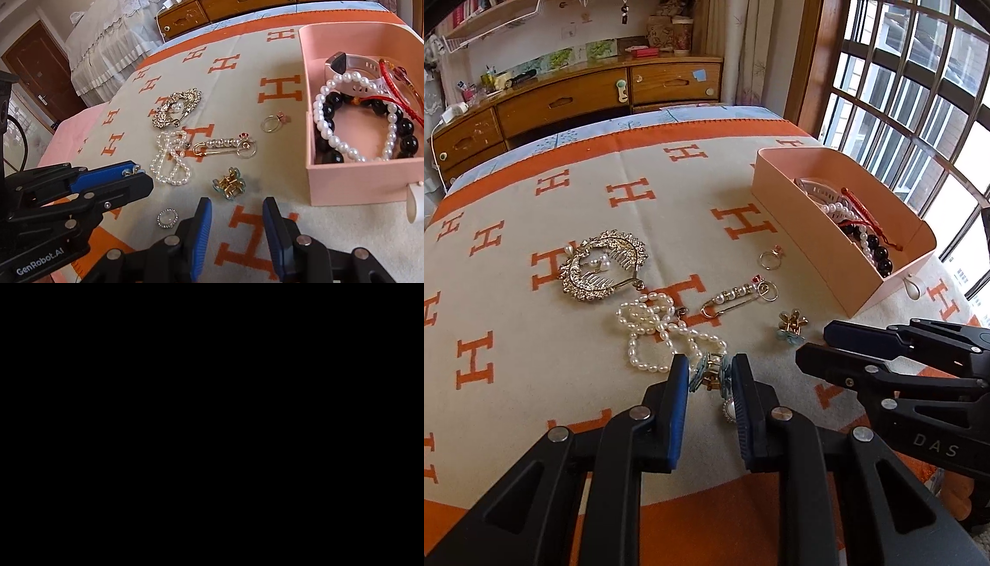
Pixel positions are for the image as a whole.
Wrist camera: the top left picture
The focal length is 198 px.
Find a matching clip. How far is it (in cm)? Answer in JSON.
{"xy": [230, 183], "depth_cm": 14.0}
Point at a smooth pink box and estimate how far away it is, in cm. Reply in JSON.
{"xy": [365, 184], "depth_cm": 8.3}
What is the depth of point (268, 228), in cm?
9.9
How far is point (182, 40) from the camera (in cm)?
48.3
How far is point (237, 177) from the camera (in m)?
0.142
